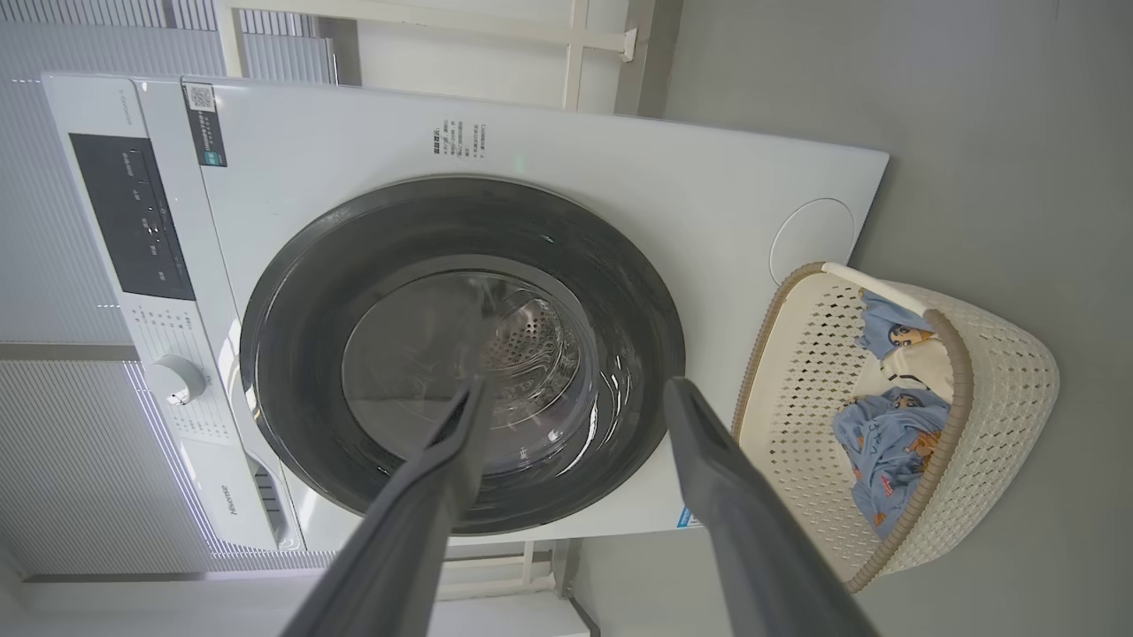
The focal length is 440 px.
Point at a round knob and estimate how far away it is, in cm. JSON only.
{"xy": [173, 378], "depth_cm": 43.2}
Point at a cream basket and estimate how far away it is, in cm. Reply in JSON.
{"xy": [1010, 372], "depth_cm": 29.5}
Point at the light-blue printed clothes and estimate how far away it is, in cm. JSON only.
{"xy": [886, 443], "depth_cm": 39.0}
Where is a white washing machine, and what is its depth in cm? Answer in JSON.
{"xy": [620, 176], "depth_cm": 41.7}
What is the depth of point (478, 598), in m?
1.766
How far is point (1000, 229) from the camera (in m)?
0.364
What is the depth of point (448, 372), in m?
0.526
